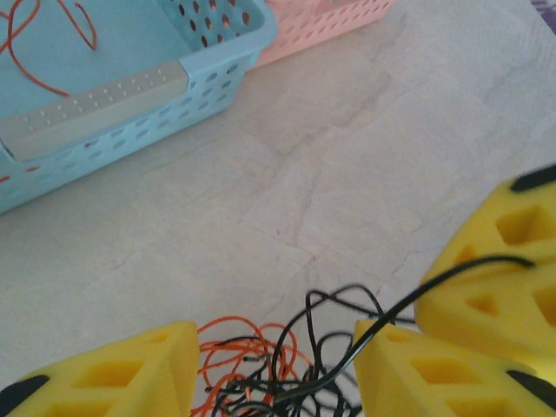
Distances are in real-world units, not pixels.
[request] how far is it the spot at <54, 395> to the spot at <351, 274>
[reply] approximately 210 millimetres
[request] distance from camera to the spot at <62, 233>?
[reply] approximately 197 millimetres
[request] How far into the scene is the spot at <351, 274>, counting from the camera?
[reply] approximately 245 millimetres
[request] Measure the spot at <398, 386> to the spot at <342, 387>, straight line.
[reply] approximately 175 millimetres
[request] For the log: distance between the spot at <62, 233> and the spot at <151, 115>?
[reply] approximately 86 millimetres
[request] distance camera the spot at <398, 386>
[reply] approximately 63 millimetres
[request] How much distance separates the camera from the spot at <101, 147>?
[reply] approximately 187 millimetres
[request] How far is the spot at <54, 395> from me, looking through this camera?
[reply] approximately 58 millimetres
